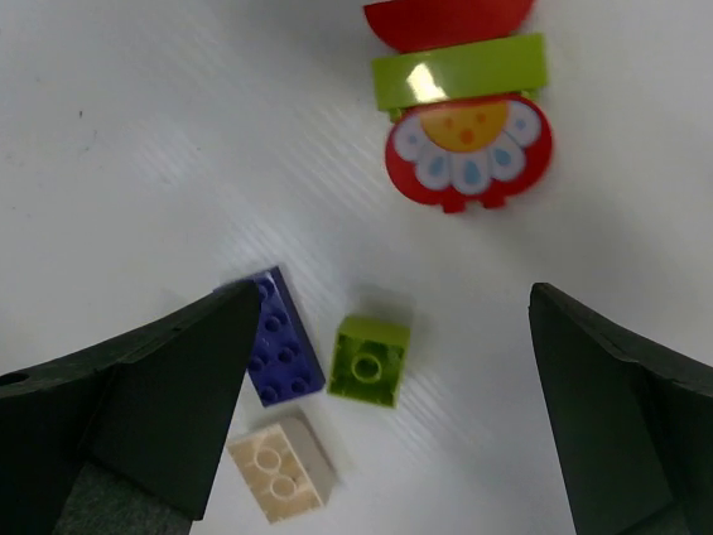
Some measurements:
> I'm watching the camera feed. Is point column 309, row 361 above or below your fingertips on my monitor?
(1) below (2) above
1
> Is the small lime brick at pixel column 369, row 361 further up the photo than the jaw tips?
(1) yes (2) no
2
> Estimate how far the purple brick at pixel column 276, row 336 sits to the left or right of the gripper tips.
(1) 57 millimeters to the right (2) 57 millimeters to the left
2
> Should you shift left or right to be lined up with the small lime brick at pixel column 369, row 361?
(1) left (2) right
1
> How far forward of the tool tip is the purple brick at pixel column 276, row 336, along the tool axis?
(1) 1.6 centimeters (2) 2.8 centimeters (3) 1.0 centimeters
2
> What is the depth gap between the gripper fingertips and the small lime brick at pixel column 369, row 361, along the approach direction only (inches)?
0.6 inches
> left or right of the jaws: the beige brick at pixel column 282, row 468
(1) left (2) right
1
